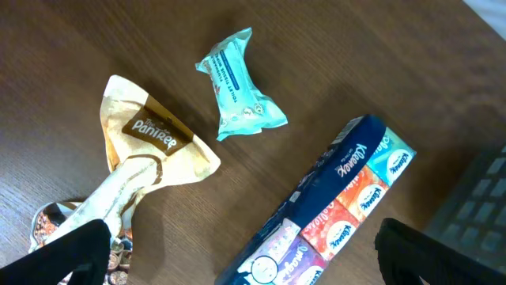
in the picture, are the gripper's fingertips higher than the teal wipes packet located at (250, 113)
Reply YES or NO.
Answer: NO
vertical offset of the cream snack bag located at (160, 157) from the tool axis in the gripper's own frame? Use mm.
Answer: down by 61 mm
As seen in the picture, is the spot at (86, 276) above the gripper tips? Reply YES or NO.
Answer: NO
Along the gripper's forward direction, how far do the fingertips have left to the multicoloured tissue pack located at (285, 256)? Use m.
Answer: 0.111 m
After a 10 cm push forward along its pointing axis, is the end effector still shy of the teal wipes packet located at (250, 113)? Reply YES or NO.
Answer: YES
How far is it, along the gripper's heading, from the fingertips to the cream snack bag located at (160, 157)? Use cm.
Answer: 16.6 cm
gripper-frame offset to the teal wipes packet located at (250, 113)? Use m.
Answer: left by 0.003 m, down by 0.024 m, forward by 0.199 m
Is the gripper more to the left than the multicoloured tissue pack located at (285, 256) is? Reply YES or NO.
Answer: YES
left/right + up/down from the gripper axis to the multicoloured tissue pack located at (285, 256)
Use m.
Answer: right by 0.033 m, down by 0.145 m
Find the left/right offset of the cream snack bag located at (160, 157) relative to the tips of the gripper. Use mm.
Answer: left by 97 mm
